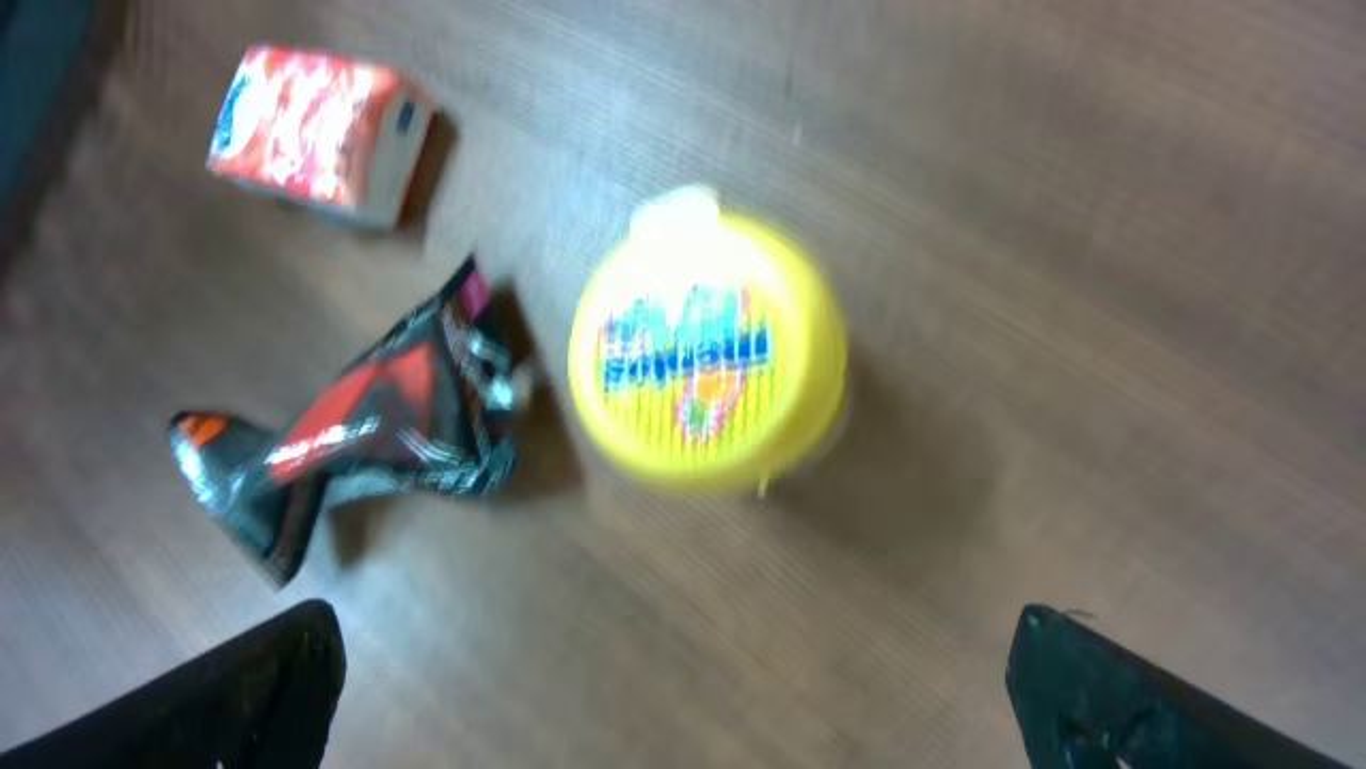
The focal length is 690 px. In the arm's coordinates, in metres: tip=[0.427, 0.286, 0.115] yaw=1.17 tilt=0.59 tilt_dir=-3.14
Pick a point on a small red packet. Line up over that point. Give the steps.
Small red packet: pixel (325, 118)
Where the gripper would land: (780, 538)
Error right in the image ≈ -0.153 m
Error up in the image ≈ 0.141 m
Image right, in the arm's axes = (cos(yaw), sin(yaw)) = (cos(1.17), sin(1.17)) = (0.390, 0.921)
Image up, in the arm's axes = (-sin(yaw), cos(yaw)) = (-0.921, 0.390)
Move = error right · image right + error up · image up = -0.153 · (0.390, 0.921) + 0.141 · (-0.921, 0.390) = (-0.190, -0.086) m
New position = tip + move = (0.427, 0.286) + (-0.190, -0.086) = (0.237, 0.200) m
Distance to move = √((-0.190)² + (-0.086)²) = 0.209 m
Already lined up (within 0.02 m)? 0.209 ≥ 0.02, so no
